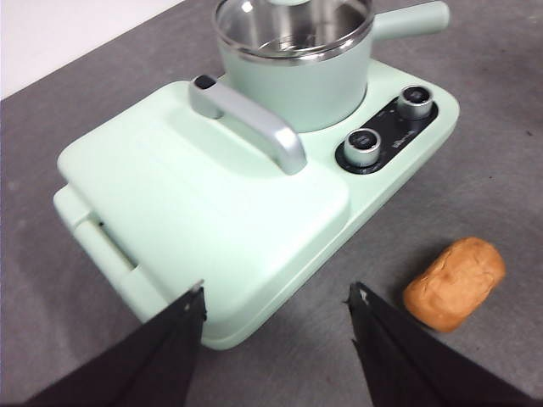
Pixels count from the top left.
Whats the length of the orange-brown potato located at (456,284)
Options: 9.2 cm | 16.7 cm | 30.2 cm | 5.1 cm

9.2 cm

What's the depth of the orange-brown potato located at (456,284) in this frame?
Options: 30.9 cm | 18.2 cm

30.9 cm

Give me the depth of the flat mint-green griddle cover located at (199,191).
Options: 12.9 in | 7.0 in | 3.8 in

12.9 in

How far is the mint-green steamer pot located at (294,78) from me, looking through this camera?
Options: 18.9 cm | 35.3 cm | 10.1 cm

35.3 cm

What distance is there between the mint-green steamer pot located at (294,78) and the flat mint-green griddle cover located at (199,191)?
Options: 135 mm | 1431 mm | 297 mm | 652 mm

135 mm

